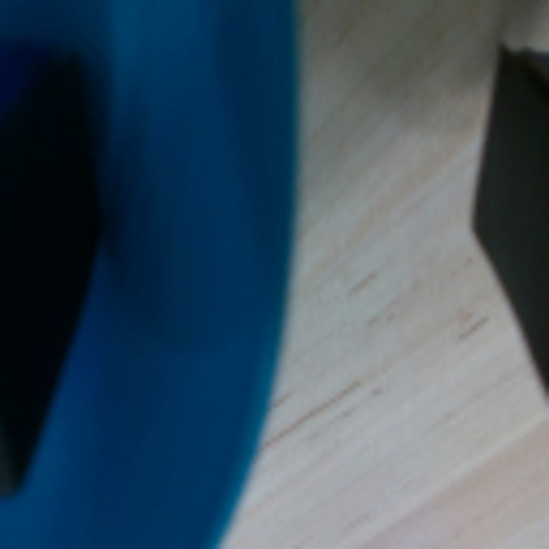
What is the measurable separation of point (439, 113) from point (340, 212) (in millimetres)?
20

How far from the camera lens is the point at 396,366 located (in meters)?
0.112

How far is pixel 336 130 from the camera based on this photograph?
0.281 feet

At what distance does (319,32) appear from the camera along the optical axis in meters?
0.079

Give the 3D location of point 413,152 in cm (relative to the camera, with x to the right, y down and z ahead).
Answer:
(2.3, -1.5, 8.9)

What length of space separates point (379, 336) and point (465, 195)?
1.08 inches

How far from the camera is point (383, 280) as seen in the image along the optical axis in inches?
3.98

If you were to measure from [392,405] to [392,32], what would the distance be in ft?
0.206

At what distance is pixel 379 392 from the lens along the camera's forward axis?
0.379 ft

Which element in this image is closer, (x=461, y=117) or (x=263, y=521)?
(x=461, y=117)

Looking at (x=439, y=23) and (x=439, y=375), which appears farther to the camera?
(x=439, y=375)

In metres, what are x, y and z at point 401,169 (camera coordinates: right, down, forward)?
(0.021, -0.013, 0.090)

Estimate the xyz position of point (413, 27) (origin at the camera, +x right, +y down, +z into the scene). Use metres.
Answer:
(0.021, -0.027, 0.080)

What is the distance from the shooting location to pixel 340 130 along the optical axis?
8.6cm

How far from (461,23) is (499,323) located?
0.050 m

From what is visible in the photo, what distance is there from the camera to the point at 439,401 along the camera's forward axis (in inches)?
4.69

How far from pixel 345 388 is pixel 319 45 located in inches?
2.23

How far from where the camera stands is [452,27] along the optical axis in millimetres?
80

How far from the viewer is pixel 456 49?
8.2 cm

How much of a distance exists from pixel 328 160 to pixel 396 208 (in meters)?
0.015
